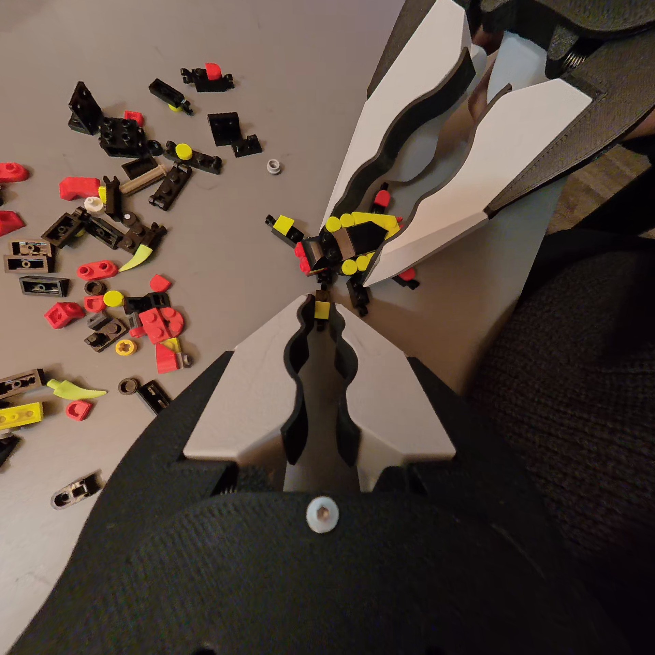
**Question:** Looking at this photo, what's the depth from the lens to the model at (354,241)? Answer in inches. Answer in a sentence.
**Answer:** The camera sees the model at (354,241) at a depth of 5.6 in.

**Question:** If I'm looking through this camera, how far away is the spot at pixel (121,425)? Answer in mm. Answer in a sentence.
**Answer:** The spot at pixel (121,425) lies at roughly 126 mm from the camera.

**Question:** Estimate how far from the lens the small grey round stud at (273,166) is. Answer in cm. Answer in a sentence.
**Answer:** The small grey round stud at (273,166) is at a depth of 16.4 cm.

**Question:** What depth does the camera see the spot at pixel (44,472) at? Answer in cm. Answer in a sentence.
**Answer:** Relative to the camera, the spot at pixel (44,472) sits at a depth of 11.7 cm.

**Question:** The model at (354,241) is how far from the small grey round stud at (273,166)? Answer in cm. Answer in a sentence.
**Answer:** The small grey round stud at (273,166) and the model at (354,241) are 7.2 cm apart.

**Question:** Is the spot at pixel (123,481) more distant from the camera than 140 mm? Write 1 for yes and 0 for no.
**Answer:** 0

